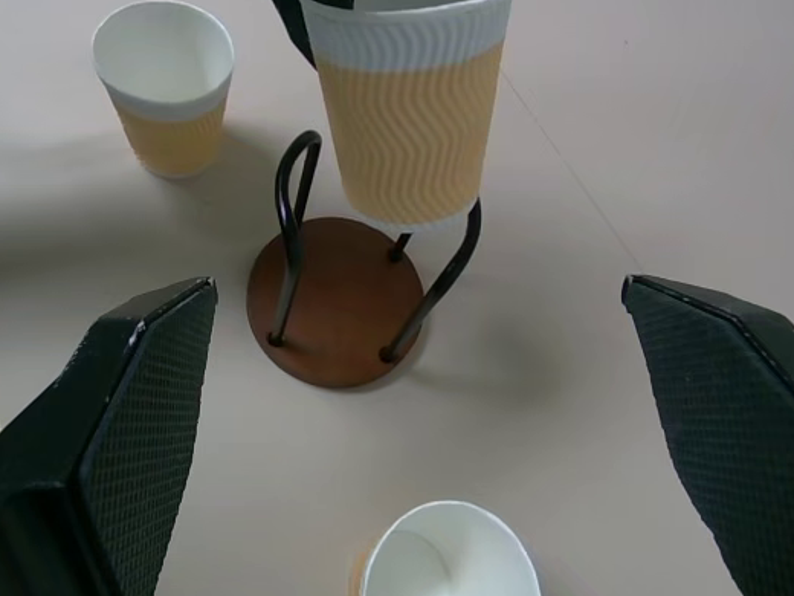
Quick question, how long is the tan paper cup located at (162, 51)? Measure in cm. Leave out the unit. Answer: 10.1
What's the minimum gripper opening that fits around the tan paper cup located at (162, 51)? Measure in cm. Leave out the unit. Answer: 6.1
